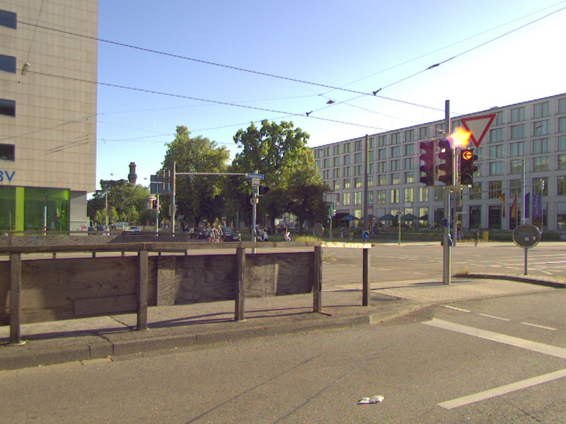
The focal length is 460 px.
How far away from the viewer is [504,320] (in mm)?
7685

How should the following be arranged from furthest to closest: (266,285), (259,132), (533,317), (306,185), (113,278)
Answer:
1. (259,132)
2. (306,185)
3. (533,317)
4. (266,285)
5. (113,278)

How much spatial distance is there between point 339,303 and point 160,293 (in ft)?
11.0

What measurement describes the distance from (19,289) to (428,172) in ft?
31.4

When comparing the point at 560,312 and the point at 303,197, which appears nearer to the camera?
the point at 560,312

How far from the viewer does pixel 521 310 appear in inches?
333

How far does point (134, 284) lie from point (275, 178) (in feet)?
188

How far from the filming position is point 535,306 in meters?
8.96

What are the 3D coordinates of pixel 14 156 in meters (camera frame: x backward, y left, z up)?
(-34.19, 20.94, 4.17)

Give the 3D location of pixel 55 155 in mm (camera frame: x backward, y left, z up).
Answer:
(-35989, 18507, 4455)

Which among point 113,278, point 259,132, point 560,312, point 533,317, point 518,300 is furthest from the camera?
point 259,132

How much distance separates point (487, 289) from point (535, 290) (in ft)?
3.53

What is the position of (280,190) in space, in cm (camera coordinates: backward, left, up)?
(-6197, 50, 275)

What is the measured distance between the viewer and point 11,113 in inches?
1347

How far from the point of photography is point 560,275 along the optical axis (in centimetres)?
1405

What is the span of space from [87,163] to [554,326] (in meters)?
36.9

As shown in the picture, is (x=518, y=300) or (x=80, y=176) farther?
(x=80, y=176)

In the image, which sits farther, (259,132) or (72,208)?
(259,132)

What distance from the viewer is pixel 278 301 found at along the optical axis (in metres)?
8.04

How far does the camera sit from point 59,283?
5.08 meters

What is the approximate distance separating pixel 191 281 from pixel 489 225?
79565 millimetres

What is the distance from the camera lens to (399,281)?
38.1ft

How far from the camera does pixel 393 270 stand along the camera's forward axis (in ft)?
48.8
